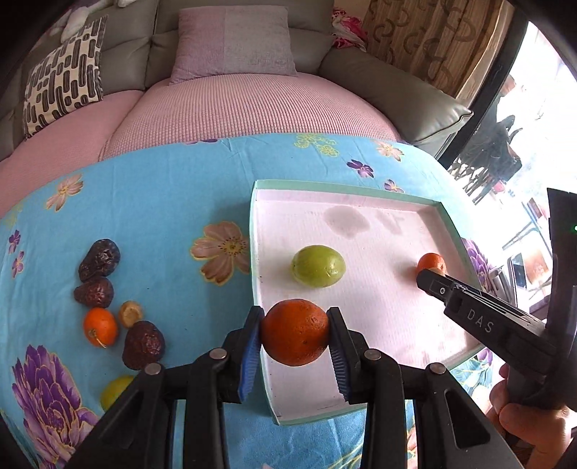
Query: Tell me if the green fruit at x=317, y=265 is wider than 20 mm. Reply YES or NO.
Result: YES
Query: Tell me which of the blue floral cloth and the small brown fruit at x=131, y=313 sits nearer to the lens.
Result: The small brown fruit is nearer.
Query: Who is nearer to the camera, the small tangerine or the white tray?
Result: The small tangerine is closer to the camera.
